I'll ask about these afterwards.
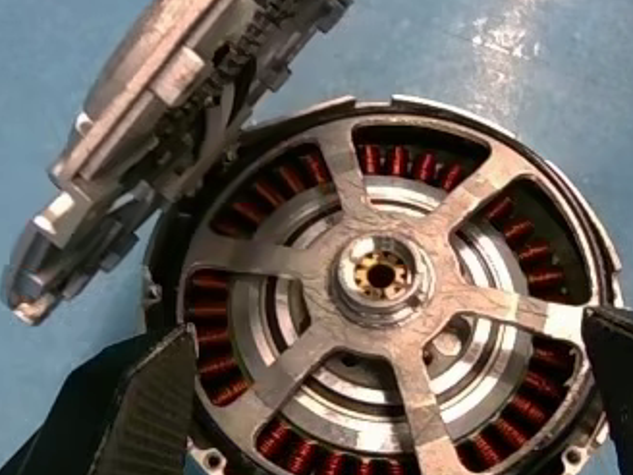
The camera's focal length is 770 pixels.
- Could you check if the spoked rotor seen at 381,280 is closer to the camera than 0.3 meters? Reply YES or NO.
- YES
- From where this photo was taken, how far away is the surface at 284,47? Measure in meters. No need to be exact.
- approximately 0.12 meters
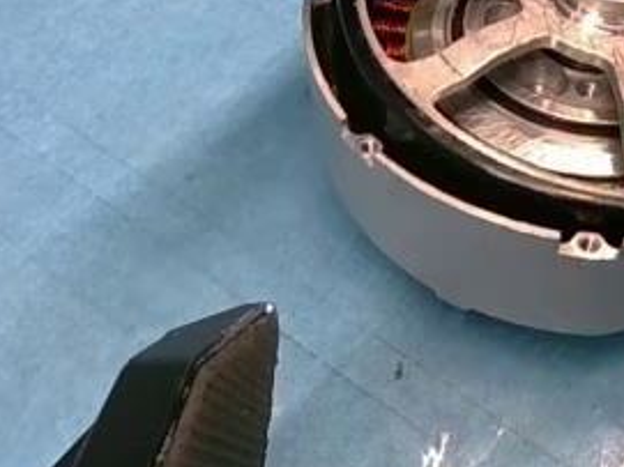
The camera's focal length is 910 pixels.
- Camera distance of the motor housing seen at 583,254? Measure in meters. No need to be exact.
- approximately 0.11 meters
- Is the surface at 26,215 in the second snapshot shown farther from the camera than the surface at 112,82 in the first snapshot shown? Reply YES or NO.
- YES
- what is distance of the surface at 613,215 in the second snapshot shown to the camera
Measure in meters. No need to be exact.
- approximately 0.11 meters
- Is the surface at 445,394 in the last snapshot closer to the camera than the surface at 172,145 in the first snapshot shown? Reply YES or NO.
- NO
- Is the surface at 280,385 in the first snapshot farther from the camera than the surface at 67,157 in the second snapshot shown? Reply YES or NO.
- NO
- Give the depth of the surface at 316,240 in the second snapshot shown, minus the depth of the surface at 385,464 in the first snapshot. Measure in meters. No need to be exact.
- 0.03 meters
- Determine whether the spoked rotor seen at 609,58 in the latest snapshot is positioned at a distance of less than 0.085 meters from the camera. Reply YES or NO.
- NO
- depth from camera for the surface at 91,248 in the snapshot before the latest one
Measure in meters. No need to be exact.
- approximately 0.11 meters
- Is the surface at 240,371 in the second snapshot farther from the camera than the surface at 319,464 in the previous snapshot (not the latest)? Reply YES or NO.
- NO
